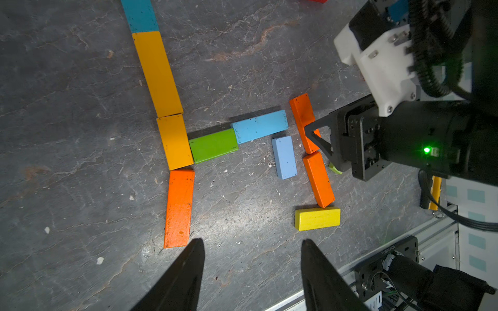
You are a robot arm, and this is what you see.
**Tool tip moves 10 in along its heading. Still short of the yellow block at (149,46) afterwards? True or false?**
false

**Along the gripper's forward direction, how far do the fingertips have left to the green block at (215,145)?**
14.5 cm

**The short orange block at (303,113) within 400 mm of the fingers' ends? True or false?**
true

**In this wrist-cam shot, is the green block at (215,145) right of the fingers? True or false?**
false

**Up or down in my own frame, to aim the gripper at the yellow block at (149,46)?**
up

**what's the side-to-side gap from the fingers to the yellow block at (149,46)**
left: 11.6 cm

